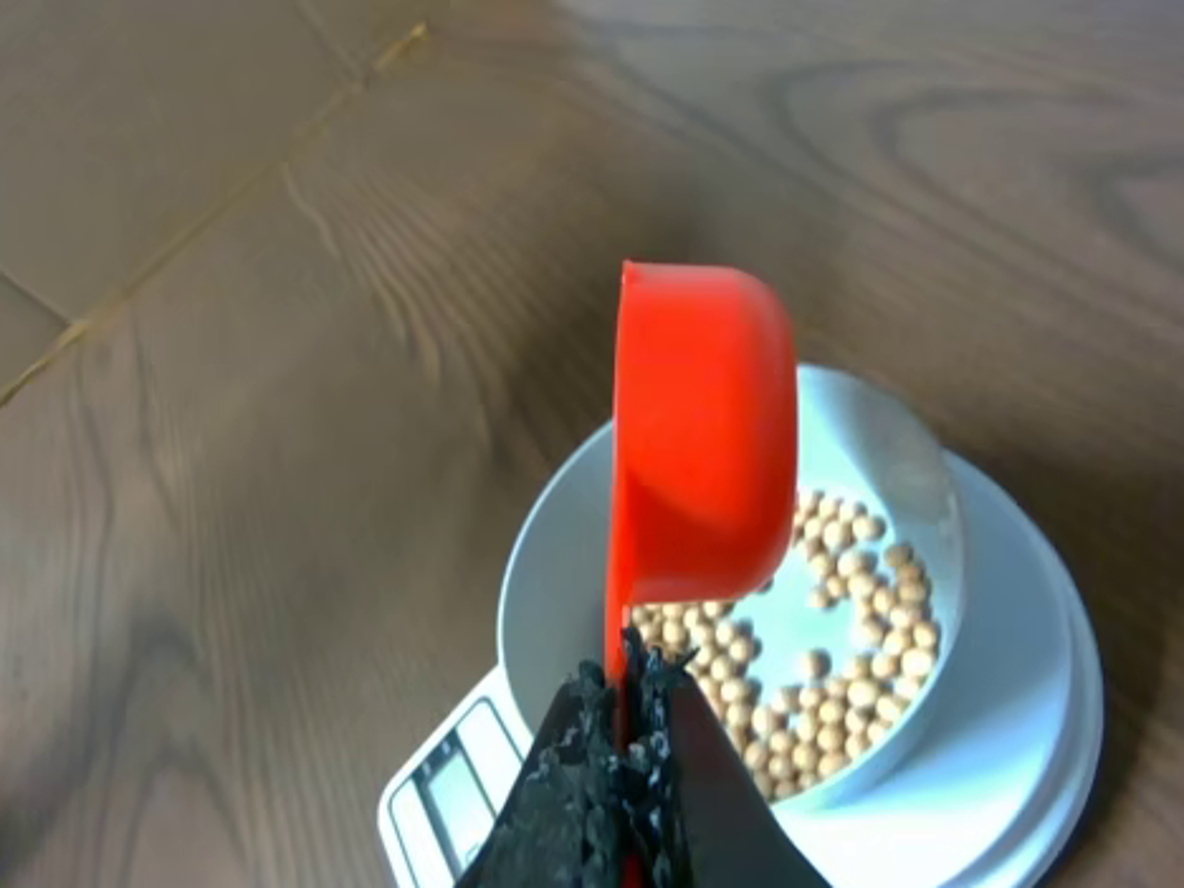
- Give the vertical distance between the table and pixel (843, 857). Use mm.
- 38 millimetres.
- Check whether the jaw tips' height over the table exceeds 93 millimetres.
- Yes.
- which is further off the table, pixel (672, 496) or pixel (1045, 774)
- Pixel (672, 496).
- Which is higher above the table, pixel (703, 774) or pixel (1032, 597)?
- Pixel (703, 774).
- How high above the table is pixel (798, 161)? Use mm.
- 0 millimetres.
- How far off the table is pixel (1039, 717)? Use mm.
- 39 millimetres.
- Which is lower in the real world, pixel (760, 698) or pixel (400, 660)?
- Pixel (400, 660).
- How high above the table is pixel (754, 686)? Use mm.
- 49 millimetres.
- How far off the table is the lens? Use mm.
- 248 millimetres.
